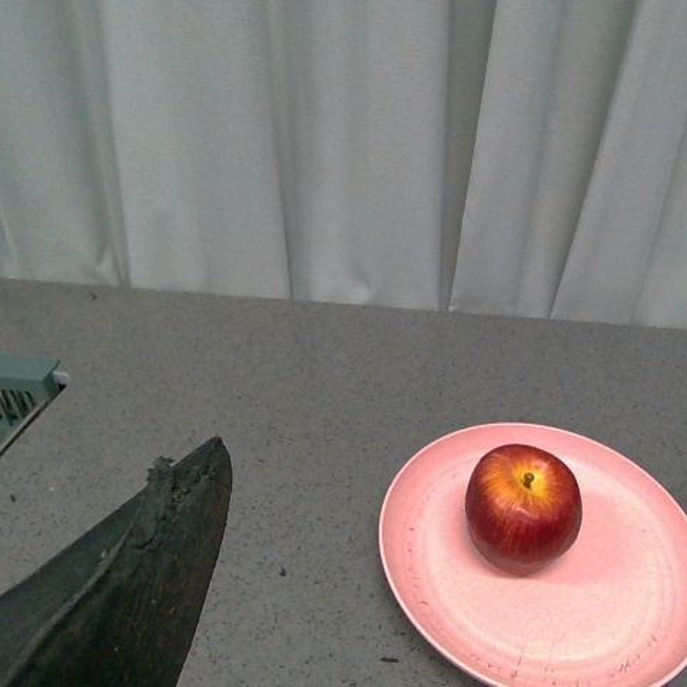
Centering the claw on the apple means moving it 0.062 m right and 0.198 m down.
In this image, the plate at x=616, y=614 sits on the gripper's right.
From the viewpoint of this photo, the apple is 0.364 m away.
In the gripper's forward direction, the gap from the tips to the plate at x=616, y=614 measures 0.158 m.
